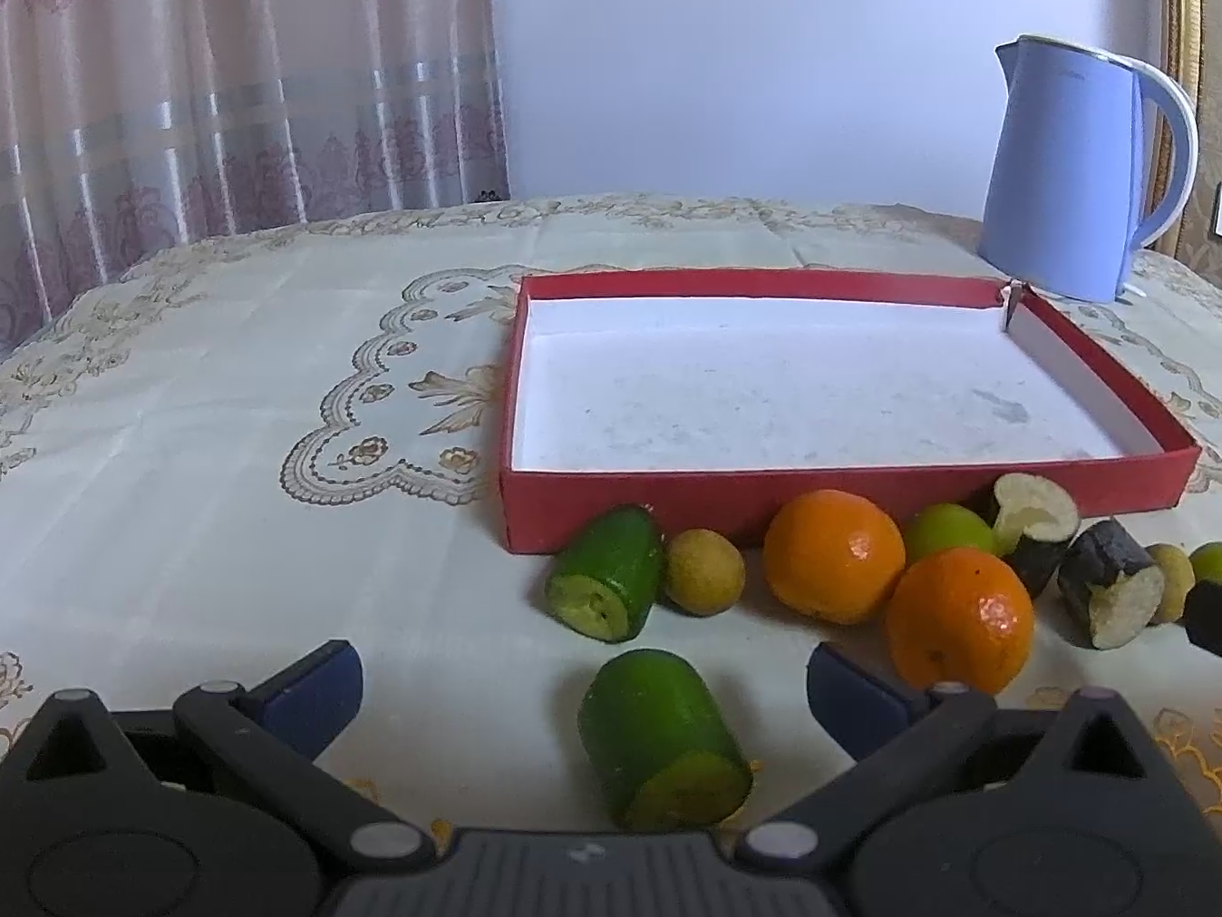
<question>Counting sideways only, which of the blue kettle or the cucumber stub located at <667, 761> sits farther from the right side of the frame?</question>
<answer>the cucumber stub</answer>
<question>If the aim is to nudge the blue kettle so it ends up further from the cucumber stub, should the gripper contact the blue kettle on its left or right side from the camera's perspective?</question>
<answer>left</answer>
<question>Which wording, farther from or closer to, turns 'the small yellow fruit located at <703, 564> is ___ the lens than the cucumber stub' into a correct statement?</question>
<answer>farther from</answer>
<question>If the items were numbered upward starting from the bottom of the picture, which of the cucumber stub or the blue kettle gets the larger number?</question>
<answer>the blue kettle</answer>
